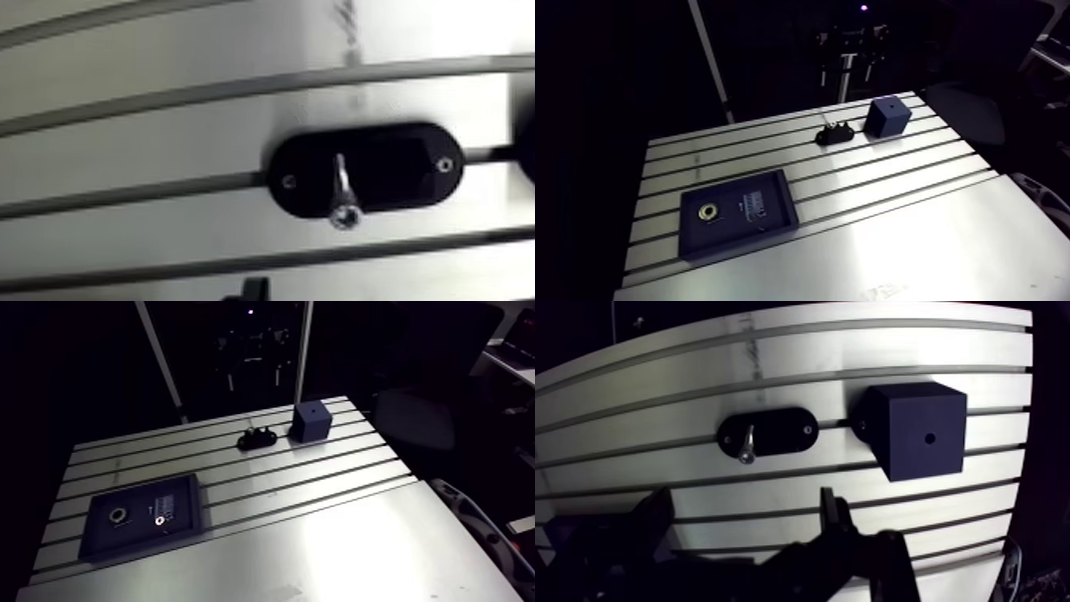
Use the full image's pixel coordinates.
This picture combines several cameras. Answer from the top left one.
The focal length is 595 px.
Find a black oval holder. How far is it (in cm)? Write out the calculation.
Location: (366, 173)
Opposite edges: (267, 185), (465, 164)
Apparent size = √((465 - 267)² + (185 - 164)²) = 199 px
True size ≈ 10.5 cm
Distance = focal length × true size / apparent size = 595 × 10.5 / 199 = 31.4 cm
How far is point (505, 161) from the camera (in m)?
0.32
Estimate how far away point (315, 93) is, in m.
0.30
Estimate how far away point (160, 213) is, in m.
0.33
